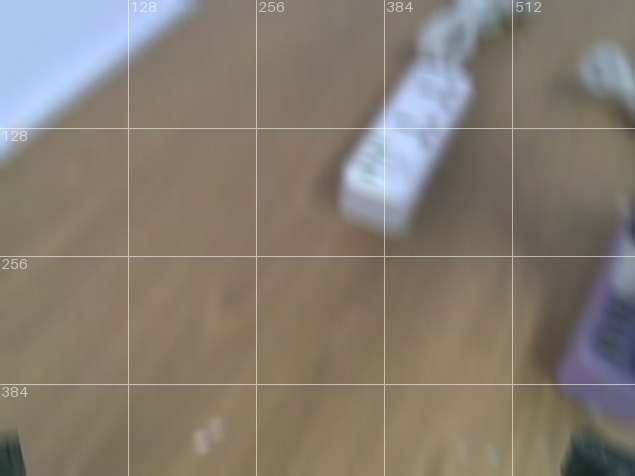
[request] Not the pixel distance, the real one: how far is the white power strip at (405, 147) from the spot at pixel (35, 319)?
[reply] 0.270 m.
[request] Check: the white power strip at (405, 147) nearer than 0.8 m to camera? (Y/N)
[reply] Y.
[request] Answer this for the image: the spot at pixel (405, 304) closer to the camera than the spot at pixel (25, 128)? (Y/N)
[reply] Y.
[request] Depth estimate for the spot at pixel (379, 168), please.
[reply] 0.394 m.
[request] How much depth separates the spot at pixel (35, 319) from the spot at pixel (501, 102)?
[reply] 0.168 m.
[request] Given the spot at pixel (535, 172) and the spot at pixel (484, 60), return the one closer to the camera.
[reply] The spot at pixel (535, 172).
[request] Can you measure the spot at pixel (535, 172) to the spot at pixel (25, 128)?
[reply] 0.403 m.
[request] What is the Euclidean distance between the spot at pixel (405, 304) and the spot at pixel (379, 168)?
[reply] 0.097 m.
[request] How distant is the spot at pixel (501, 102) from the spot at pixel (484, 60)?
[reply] 0.064 m.
